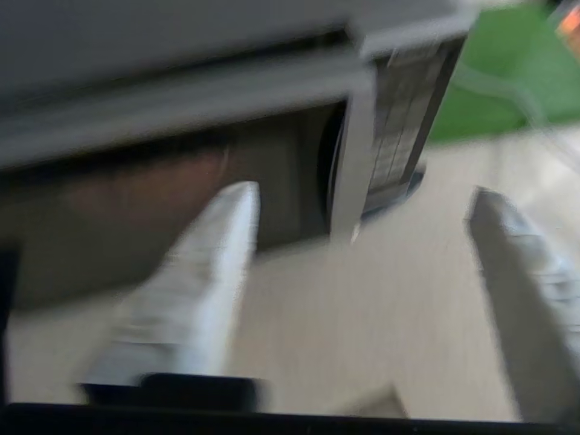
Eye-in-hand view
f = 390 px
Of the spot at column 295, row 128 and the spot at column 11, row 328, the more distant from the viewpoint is the spot at column 11, row 328.
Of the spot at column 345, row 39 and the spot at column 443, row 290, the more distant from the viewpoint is the spot at column 443, row 290.
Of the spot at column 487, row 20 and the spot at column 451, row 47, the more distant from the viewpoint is the spot at column 487, row 20.
